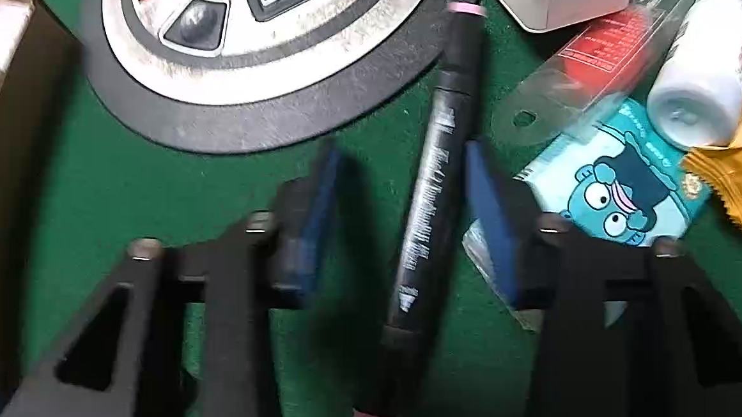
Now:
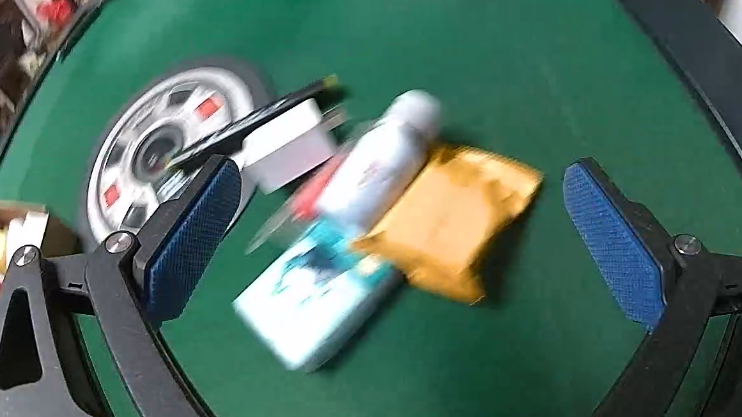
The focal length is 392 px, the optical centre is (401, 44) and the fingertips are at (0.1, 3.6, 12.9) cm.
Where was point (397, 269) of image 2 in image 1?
[713, 199]
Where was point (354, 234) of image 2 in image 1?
[702, 138]
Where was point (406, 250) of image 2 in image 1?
out of view
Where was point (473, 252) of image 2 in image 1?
out of view
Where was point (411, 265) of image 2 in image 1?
out of view
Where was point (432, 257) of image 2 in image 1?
out of view
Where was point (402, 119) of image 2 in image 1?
out of view
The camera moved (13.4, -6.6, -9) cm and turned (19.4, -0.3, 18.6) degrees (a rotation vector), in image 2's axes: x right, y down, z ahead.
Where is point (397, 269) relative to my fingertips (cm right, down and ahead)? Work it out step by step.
Same point in image 1: (713, 199)
Lens distortion: too large to triangulate
Estimated depth ≈ 17.7 cm
Right of the camera ≈ -0.2 cm
Down from the camera ≈ 11.6 cm
Offset = (right, down, depth) − fingertips = (-0.2, 11.6, 17.7) − (0.1, 3.6, 12.9) = (-0.3, 8.0, 4.8) cm
Is that point where the fingertips would close? no
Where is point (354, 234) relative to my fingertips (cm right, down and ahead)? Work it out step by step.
Same point in image 1: (702, 138)
Lens distortion: too large to triangulate
Estimated depth ≈ 17.9 cm
Right of the camera ≈ -2.3 cm
Down from the camera ≈ 9.5 cm
Offset = (right, down, depth) − fingertips = (-2.3, 9.5, 17.9) − (0.1, 3.6, 12.9) = (-2.4, 5.9, 5.0) cm
Is that point where the fingertips would close? no
